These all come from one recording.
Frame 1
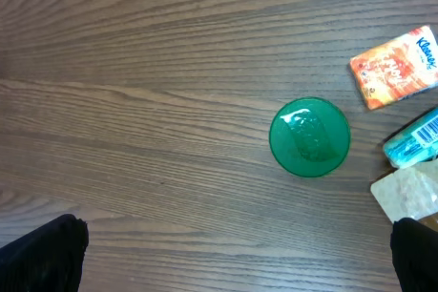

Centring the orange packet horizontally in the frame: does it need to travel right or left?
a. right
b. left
b

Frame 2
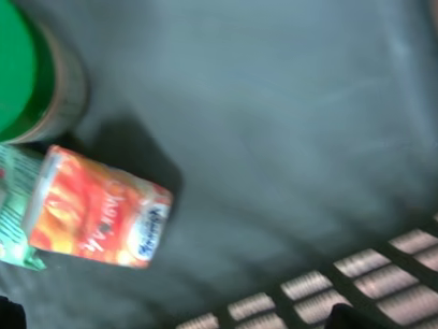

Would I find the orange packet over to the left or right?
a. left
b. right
a

